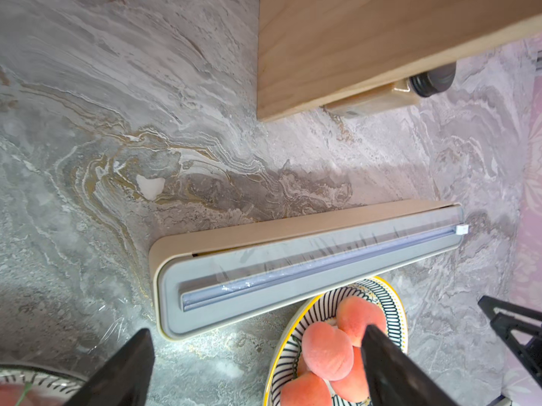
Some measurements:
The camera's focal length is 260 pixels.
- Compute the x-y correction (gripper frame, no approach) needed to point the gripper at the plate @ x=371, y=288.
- Right by 0.133 m and down by 0.141 m
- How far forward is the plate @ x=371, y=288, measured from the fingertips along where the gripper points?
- 0.159 m
